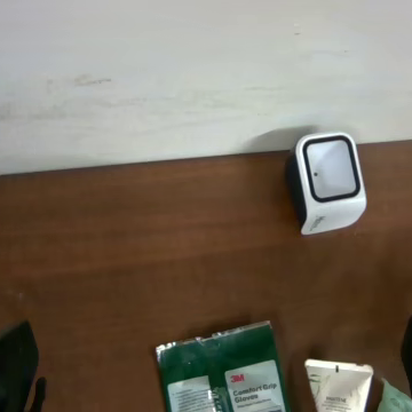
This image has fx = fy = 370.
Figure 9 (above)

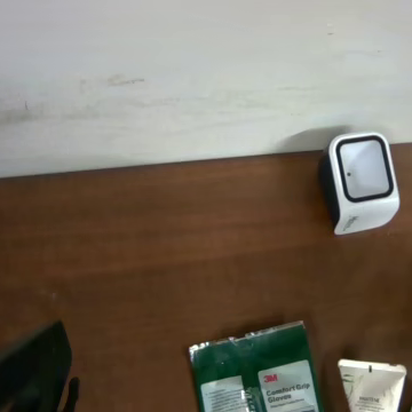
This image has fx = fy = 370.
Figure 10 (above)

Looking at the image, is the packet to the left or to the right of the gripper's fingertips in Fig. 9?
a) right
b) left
a)
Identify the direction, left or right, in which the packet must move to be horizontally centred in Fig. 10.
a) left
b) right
a)
